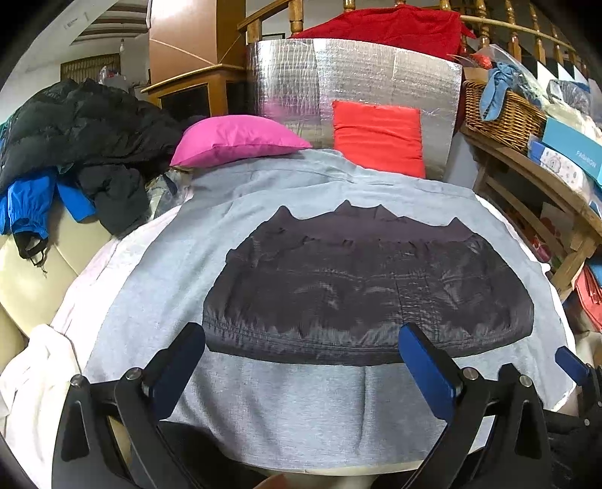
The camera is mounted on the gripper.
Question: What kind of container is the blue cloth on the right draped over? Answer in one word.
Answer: Basket

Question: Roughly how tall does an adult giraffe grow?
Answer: An adult giraffe usually grows to about 4.3 to 5.5 metres tall.

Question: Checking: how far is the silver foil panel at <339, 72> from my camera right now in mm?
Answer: about 771 millimetres

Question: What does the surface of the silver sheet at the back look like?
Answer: It is shiny and crinkled, like reflective foil insulation.

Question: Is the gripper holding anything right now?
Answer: No, nothing is held

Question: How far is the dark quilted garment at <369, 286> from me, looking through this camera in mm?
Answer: about 301 millimetres

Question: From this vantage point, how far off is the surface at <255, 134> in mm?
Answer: about 576 millimetres

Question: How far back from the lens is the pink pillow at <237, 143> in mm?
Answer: about 560 millimetres

